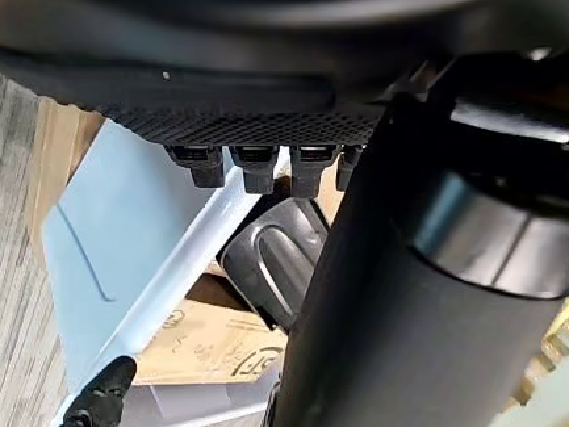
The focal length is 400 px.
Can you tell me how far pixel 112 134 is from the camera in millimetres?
459

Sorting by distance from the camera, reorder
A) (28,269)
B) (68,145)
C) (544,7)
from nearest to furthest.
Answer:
(544,7) → (68,145) → (28,269)

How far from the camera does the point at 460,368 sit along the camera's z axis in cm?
6.0

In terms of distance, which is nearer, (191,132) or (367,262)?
(367,262)

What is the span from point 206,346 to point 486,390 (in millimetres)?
456

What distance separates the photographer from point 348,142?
9.4 cm

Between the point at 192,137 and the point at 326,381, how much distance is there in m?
0.062

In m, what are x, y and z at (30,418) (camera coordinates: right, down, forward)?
(-0.661, 0.535, 1.025)

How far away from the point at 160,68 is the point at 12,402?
3.956 ft

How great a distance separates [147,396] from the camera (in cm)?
48.6

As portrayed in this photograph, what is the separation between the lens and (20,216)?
0.697m

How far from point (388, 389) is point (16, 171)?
0.746 metres

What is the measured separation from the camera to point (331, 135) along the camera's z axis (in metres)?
0.086

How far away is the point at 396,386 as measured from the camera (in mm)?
64

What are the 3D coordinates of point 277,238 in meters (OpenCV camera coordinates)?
(-0.007, 0.029, 0.447)

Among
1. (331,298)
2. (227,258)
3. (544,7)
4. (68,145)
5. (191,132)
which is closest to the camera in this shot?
(544,7)

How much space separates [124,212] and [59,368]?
2.610 ft

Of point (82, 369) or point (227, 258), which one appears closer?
point (82, 369)

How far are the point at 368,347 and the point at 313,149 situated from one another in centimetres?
7.3

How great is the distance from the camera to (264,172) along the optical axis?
0.156 m

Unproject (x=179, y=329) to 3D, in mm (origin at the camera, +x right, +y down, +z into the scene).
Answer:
(-115, 127, 432)

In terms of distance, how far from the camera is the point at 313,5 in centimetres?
4.4

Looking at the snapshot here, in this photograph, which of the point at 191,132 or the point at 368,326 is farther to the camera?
the point at 191,132
